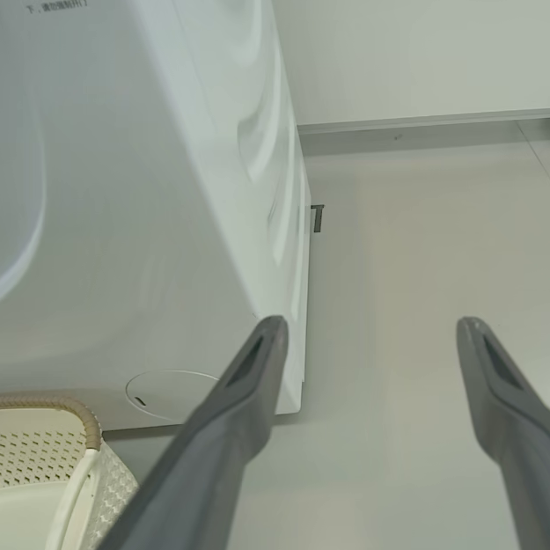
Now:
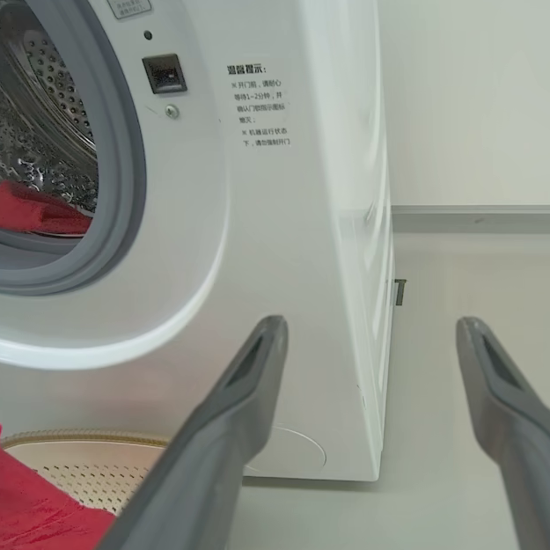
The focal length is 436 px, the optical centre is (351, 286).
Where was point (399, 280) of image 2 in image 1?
[315, 206]
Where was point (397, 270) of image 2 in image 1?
[312, 195]
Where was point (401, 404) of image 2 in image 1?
[324, 332]
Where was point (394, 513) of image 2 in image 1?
[320, 441]
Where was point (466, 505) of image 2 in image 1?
[392, 423]
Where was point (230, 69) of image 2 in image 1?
out of view
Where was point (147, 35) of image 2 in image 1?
out of view
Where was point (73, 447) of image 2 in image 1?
out of view
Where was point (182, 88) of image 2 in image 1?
out of view
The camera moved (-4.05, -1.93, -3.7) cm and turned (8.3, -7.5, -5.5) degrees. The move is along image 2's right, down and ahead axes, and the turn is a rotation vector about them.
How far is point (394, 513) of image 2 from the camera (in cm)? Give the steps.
In image 1: (320, 441)
Lens distortion: small
Without the rotation = (320, 441) rotated by (-8.3, 7.5, 5.5) degrees = (358, 515)
Parallax in x = 358 - 394 = -36 px
Pixels from centre = 358 - 351 = 7 px
Depth = (focal length * move right - pixels from centre * move ahead) / parallax = (436 * (-4.05) - 7 * (-3.7)) / (-36) = (-1765.8 - (-25.9)) / (-36) = -1739.9 / (-36) = 48.3 cm
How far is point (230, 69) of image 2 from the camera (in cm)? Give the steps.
In image 1: out of view, so can't triangulate
Depth ~ 22.3 cm
